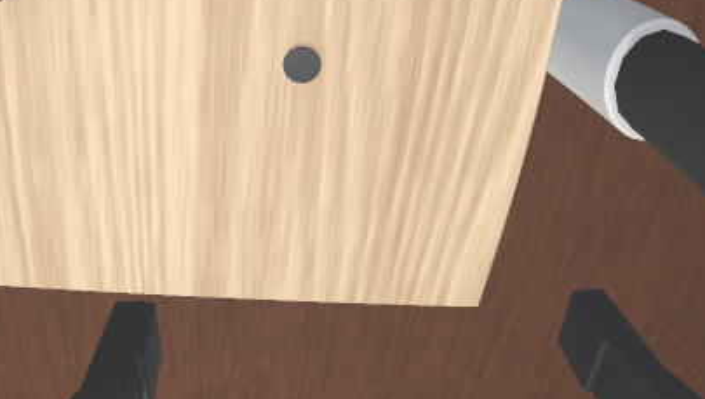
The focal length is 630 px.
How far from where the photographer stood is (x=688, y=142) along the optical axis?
0.320 meters

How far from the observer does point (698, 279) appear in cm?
155.4

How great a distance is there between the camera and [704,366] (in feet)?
5.760

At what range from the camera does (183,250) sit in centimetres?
43.5

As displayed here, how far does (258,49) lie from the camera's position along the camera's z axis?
1.225 ft

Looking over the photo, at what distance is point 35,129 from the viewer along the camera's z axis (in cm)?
37.2

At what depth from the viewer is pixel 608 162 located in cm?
132.4

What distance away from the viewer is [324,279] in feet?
1.528

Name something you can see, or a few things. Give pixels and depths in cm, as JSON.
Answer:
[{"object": "coin", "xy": [302, 65], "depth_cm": 38.1}]
